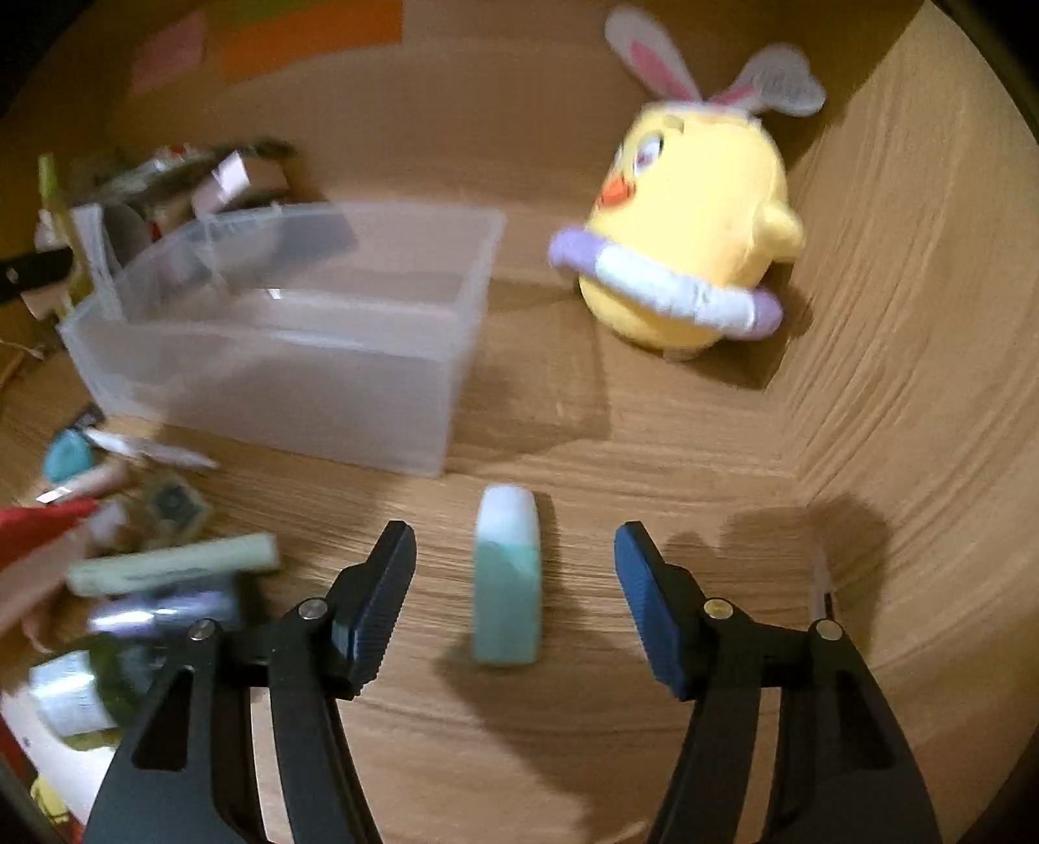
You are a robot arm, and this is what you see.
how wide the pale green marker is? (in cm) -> 2.3 cm.
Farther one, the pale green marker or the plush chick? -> The plush chick.
